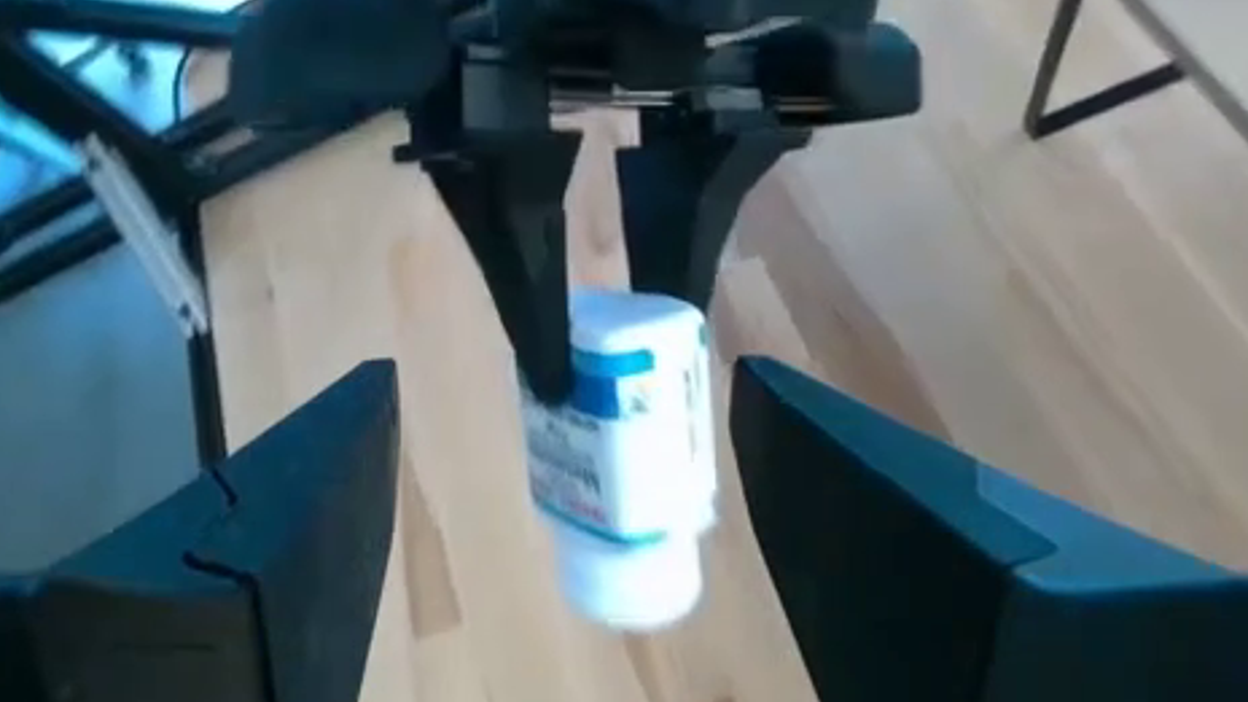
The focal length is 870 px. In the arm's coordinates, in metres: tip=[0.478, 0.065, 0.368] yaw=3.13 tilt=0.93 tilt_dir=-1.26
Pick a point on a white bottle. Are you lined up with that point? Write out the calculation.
White bottle: pixel (619, 445)
Spot straight below the gripper: (823, 630)
Gap right in the image ≈ -0.026 m
Gap up in the image ≈ 0.027 m
Image right, in the arm's axes = (cos(yaw), sin(yaw)) = (cos(3.13), sin(3.13)) = (-1.000, 0.012)
Image up, in the arm's axes = (-sin(yaw), cos(yaw)) = (-0.012, -1.000)
Move = gap right · image right + gap up · image up = -0.026 · (-1.000, 0.012) + 0.027 · (-0.012, -1.000) = (0.026, -0.027) m
Goal = tip + move = (0.478, 0.065) + (0.026, -0.027) = (0.504, 0.038) m
Length of the move = √(0.026² + (-0.027)²) = 0.037 m
Lined up (within 0.02 m)? 0.037 ≥ 0.02, so no
